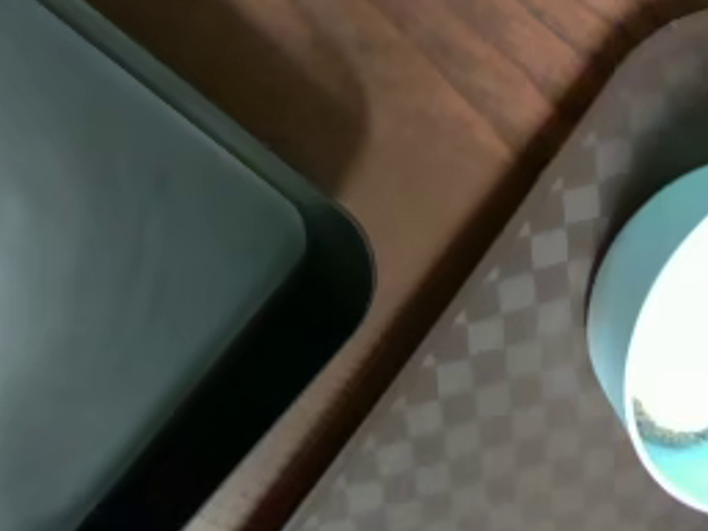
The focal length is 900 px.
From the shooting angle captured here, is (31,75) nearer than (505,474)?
Yes

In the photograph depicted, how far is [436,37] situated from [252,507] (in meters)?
0.167

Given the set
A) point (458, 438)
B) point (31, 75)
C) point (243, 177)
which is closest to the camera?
point (31, 75)

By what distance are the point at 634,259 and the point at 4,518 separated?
21.8 cm

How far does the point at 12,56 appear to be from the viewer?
0.783 feet

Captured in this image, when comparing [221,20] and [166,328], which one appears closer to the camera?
[221,20]

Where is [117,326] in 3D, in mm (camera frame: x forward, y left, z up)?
(271, 74, -19)

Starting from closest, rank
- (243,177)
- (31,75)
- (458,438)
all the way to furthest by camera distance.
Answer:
(31,75) → (243,177) → (458,438)

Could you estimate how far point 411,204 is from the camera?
0.287 meters

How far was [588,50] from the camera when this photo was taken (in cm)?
28.7

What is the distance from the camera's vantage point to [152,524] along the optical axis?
0.893ft

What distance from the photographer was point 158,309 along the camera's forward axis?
27.3 centimetres

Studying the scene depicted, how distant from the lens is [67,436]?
278 mm

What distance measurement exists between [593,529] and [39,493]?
0.205 m

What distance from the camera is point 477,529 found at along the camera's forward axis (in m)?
0.331

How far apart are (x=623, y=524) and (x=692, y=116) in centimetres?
15.4

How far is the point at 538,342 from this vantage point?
31.2 cm

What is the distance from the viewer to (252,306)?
0.281 meters

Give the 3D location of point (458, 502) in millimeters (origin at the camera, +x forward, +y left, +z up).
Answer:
(324, -37, -86)

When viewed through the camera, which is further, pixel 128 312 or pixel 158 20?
pixel 128 312

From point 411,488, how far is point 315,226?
10.6 cm

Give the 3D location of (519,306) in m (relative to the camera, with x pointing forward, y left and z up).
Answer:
(0.305, -0.054, -0.014)

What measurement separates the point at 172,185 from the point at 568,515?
194 millimetres
